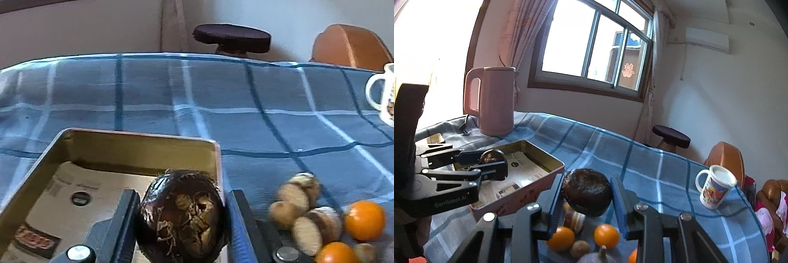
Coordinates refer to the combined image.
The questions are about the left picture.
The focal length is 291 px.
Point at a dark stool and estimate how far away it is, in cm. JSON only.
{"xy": [232, 38], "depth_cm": 204.5}
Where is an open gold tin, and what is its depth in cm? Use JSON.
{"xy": [92, 156], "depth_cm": 28.1}
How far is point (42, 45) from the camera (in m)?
1.280
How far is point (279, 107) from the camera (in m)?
0.435
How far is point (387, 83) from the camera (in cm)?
41.6
